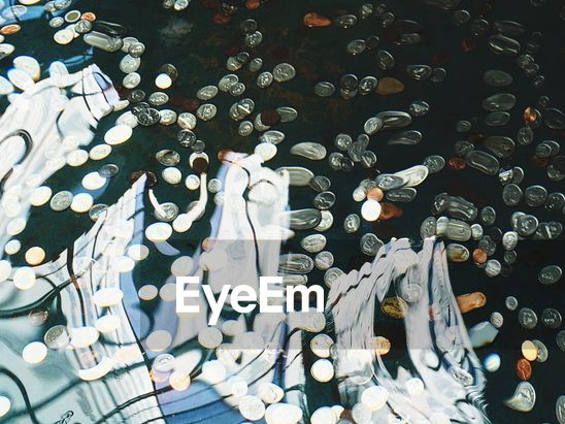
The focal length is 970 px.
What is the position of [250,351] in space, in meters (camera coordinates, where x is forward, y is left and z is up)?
(0.66, 0.02, -0.10)

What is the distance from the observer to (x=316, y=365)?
65cm

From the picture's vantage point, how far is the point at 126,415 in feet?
2.11

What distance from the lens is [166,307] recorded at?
2.25 ft

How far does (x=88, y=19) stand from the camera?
845 mm

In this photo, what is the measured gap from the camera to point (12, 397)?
66 cm

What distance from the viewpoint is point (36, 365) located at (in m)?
0.67

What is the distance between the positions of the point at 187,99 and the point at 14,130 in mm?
138

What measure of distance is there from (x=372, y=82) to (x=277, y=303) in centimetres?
21

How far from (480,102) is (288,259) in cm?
20

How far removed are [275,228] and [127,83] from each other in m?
0.19

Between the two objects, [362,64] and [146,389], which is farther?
[362,64]

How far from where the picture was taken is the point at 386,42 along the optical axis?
31.4 inches

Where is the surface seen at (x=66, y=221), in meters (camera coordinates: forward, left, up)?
(0.73, 0.16, -0.01)

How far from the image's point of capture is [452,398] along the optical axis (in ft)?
2.06

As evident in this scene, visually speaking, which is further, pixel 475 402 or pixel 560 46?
pixel 560 46

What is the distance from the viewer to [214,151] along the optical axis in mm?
755

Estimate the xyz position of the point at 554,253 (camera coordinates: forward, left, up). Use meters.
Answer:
(0.68, -0.19, -0.03)

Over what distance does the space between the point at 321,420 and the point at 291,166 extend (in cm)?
21

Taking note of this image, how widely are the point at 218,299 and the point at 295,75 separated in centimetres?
21
